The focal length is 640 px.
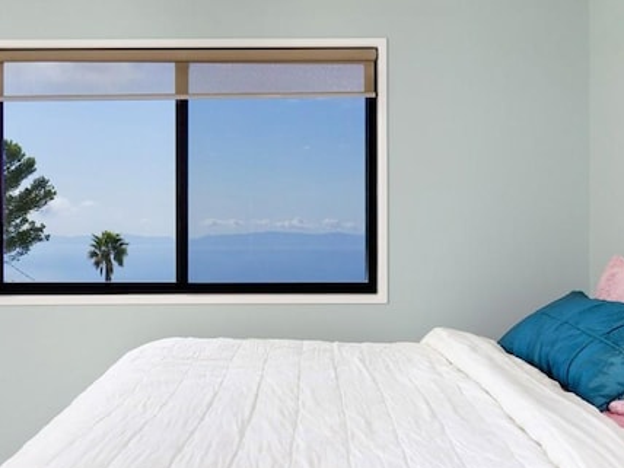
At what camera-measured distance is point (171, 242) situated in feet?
10.0

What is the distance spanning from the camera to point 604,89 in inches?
112

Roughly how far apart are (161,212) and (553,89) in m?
1.89

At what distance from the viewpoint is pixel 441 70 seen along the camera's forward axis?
115 inches

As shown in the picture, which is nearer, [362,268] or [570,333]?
[570,333]

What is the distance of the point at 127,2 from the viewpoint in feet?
9.24

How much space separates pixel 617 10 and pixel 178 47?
6.12 feet

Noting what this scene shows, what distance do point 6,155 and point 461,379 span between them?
2302 millimetres

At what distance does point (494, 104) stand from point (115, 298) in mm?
1918

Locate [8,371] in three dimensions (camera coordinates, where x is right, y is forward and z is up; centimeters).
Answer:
(-136, 281, -61)

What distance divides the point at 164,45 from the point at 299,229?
1.07m

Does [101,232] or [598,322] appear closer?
[598,322]

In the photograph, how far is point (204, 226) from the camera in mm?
3079

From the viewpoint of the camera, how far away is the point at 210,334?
9.51 feet

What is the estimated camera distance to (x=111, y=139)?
120 inches

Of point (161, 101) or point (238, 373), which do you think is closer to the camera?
point (238, 373)

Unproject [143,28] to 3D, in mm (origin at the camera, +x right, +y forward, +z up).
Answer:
(-757, 2825, 925)

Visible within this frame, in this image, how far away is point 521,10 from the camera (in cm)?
294

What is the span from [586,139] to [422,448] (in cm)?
205

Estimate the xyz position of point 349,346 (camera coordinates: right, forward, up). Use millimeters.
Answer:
(137, 2441, -420)

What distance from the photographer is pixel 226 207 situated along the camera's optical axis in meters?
3.10
